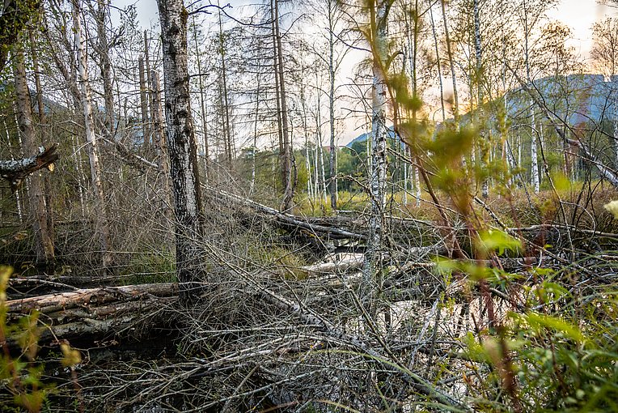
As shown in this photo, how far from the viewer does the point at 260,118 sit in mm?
15977

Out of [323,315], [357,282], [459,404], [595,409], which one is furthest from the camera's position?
[357,282]

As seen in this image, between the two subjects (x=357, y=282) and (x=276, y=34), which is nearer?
(x=357, y=282)

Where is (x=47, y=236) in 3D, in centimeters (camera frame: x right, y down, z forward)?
(-764, 86, 1041)

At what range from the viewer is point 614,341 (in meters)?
0.94

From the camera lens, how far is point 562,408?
88 cm

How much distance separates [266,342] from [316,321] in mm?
387

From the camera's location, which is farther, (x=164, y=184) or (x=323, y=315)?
(x=164, y=184)

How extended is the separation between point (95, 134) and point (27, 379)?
28.3ft

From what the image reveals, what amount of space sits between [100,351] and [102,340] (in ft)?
0.55

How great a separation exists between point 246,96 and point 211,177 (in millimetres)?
9837

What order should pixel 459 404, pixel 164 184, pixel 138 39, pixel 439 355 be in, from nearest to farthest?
pixel 459 404 < pixel 439 355 < pixel 164 184 < pixel 138 39

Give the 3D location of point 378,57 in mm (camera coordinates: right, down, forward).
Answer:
(162, -343, 823)

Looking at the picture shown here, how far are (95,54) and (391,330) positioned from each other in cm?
1232

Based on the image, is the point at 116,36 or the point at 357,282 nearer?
the point at 357,282

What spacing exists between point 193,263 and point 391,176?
306cm

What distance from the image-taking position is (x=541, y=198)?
13.5 ft

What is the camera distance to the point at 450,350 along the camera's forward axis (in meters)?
2.00

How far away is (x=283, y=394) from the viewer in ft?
10.6

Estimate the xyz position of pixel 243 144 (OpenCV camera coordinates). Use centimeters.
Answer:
(-287, -273, 1573)

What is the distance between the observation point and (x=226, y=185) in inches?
288

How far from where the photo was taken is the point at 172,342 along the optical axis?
5.05m

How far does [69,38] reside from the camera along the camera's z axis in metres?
9.84
